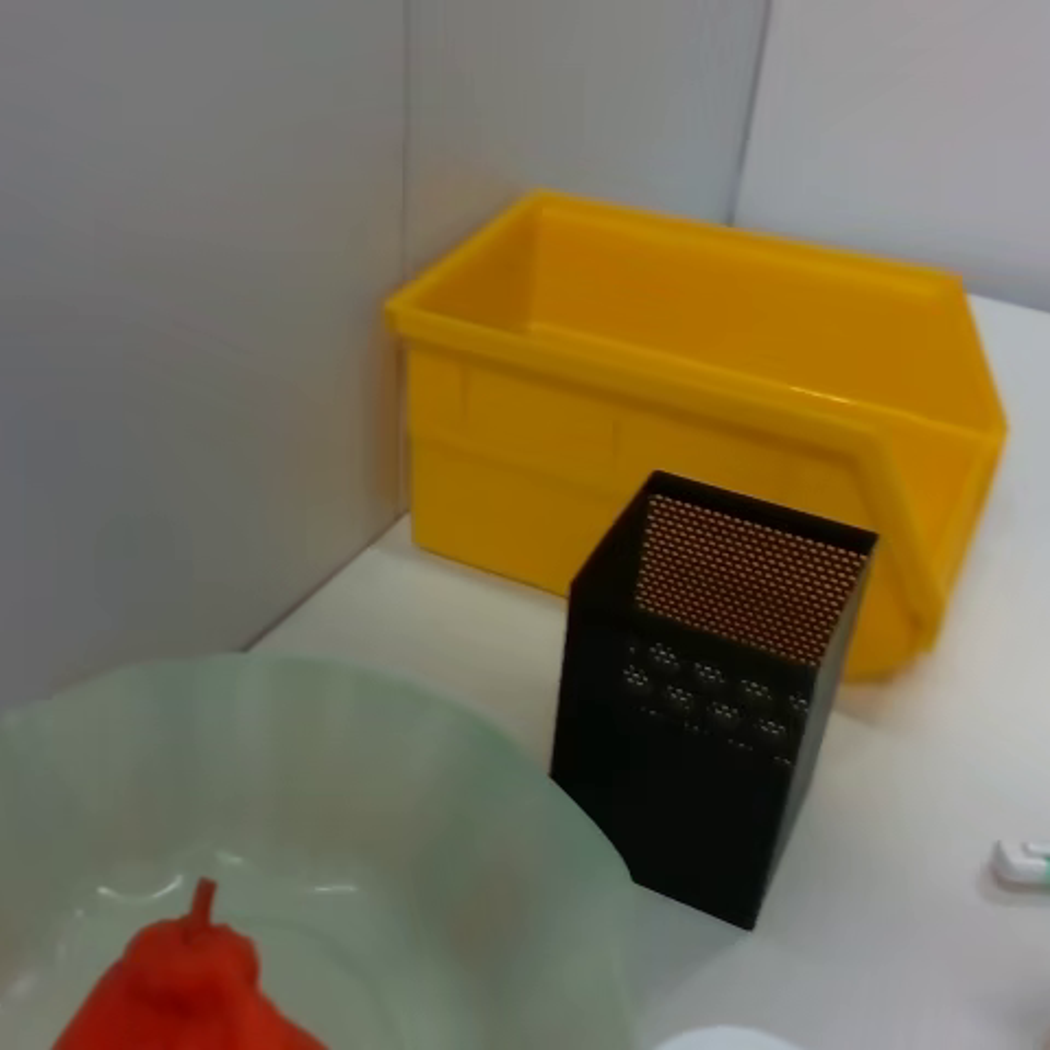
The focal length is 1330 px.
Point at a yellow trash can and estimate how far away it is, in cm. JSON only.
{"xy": [698, 394], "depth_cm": 45.4}
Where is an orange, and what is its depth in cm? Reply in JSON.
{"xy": [180, 996], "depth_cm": 31.6}
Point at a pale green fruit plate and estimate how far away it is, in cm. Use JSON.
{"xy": [357, 753], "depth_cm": 41.7}
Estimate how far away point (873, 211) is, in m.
0.822
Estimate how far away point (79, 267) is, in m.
0.375
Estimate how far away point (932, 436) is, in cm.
55.2
